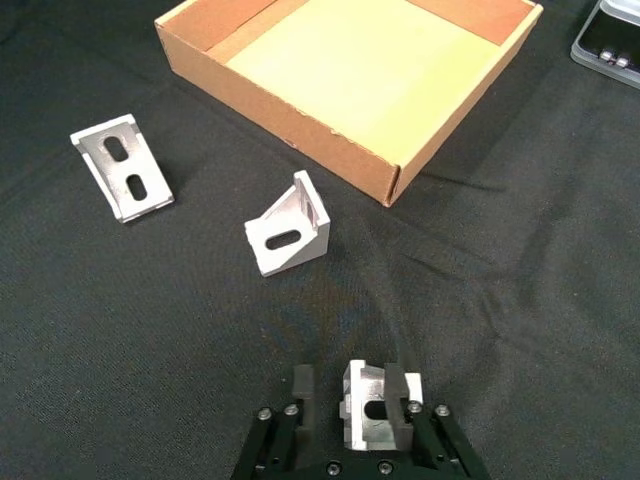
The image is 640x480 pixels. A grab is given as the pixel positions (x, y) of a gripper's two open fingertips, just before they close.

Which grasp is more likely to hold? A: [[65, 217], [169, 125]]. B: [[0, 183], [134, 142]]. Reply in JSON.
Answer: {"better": "A", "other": "finger_hits_object"}

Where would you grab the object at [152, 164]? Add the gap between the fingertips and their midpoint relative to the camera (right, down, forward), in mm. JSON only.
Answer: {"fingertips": [[81, 187], [171, 151]], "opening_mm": 57, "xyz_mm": [-119, -44, 242]}

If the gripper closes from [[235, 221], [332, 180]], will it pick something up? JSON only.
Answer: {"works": false, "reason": "slips"}

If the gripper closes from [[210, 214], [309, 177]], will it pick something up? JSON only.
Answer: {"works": false, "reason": "slips"}

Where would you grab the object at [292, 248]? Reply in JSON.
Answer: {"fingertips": [[248, 250], [349, 208]]}

